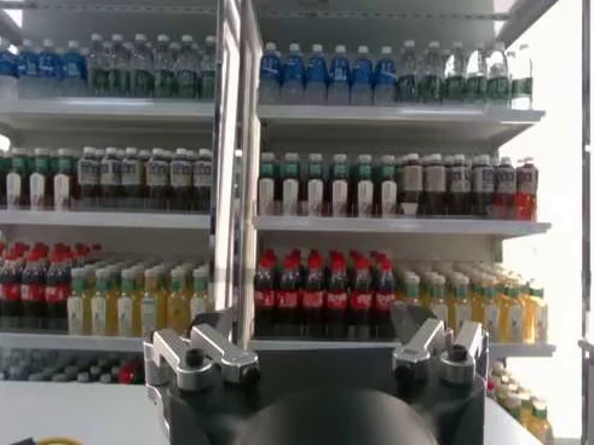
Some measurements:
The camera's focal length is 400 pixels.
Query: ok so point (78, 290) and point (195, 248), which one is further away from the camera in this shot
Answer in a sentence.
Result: Looking at point (78, 290) and point (195, 248), the one further back is point (195, 248).
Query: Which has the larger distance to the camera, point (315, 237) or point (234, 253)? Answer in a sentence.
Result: Checking point (315, 237) against point (234, 253), the farther from the camera turns out to be point (315, 237).
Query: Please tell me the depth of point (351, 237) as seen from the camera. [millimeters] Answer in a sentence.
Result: In this image, the depth of point (351, 237) is roughly 1473 millimetres.
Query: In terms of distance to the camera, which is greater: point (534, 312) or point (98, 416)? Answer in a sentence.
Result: Of point (534, 312) and point (98, 416), the more remote from the camera is point (534, 312).
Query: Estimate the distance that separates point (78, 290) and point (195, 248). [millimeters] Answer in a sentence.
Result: Measured point to point, point (78, 290) and point (195, 248) are 429 millimetres apart.
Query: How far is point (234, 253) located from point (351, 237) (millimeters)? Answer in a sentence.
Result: Between point (234, 253) and point (351, 237), the distance is 548 millimetres.
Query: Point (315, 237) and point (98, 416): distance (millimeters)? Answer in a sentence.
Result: The 3D distance between point (315, 237) and point (98, 416) comes to 1026 millimetres.
